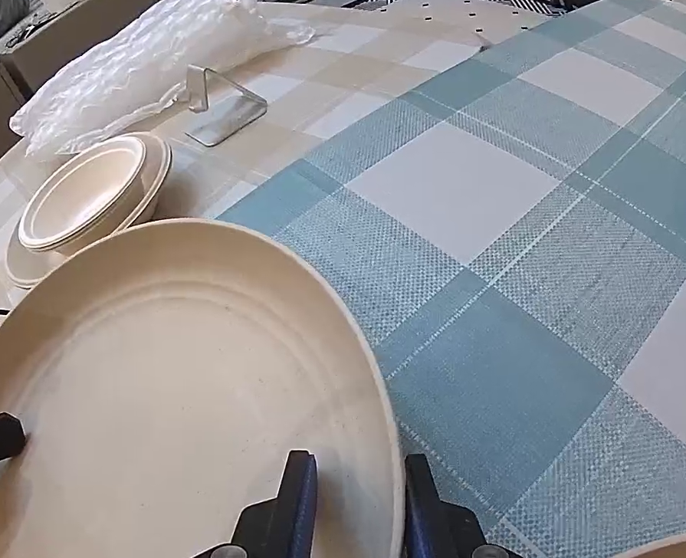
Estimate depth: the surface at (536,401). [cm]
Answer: 15.7 cm.
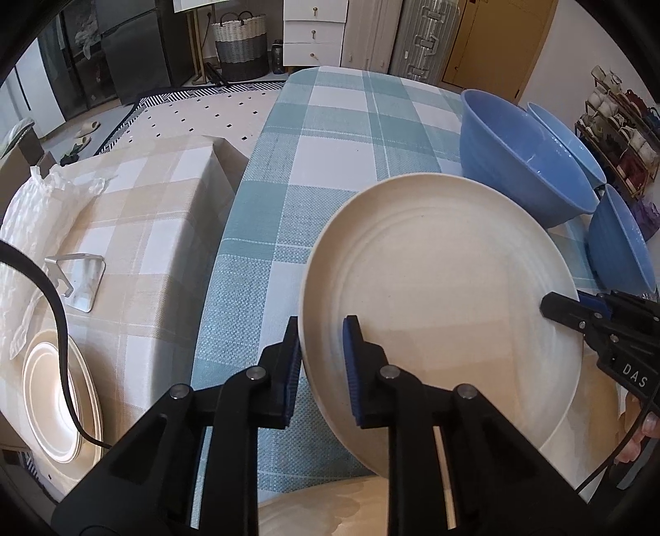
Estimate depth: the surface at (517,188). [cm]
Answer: 17.9 cm.
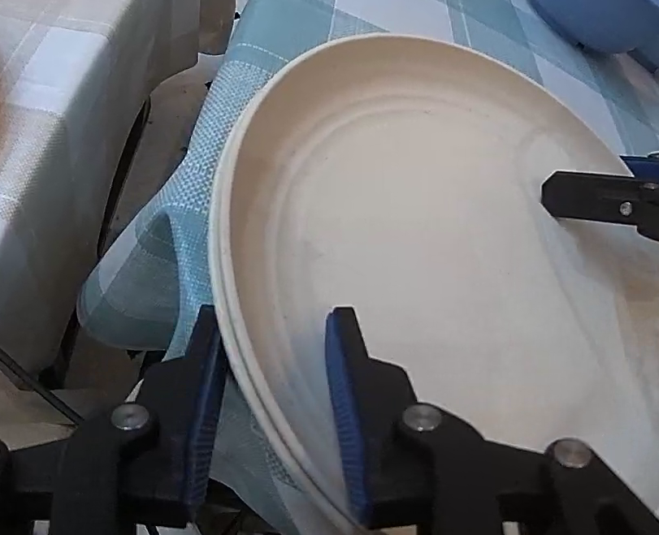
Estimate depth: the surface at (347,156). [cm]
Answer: 18.0 cm.
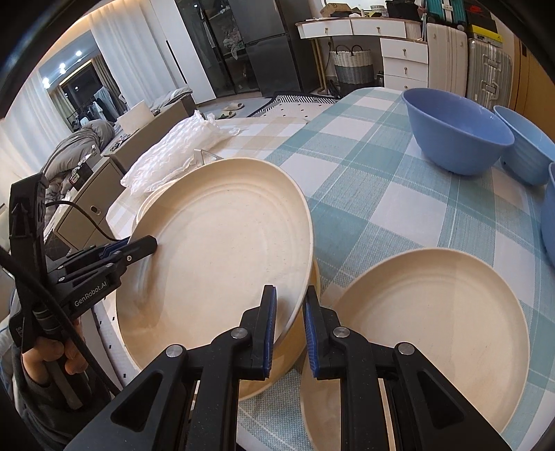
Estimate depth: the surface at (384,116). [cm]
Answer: 33.2 cm.
